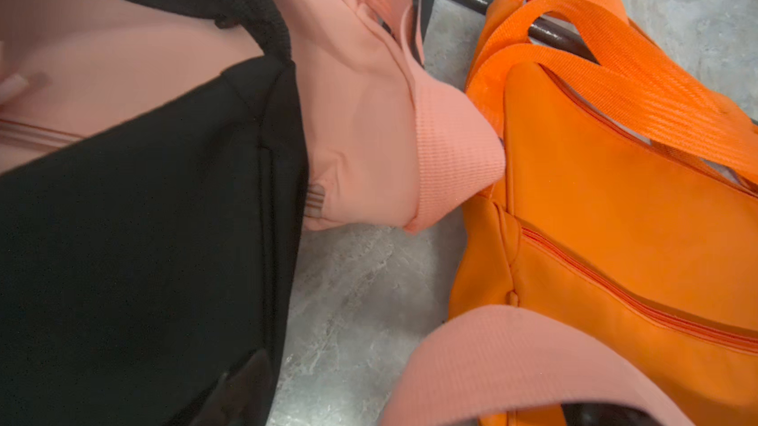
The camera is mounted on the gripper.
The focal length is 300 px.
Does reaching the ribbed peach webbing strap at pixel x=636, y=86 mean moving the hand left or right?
right
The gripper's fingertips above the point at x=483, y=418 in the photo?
yes
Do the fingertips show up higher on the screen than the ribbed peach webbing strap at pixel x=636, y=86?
no
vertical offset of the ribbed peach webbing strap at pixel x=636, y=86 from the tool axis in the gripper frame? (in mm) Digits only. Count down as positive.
-60
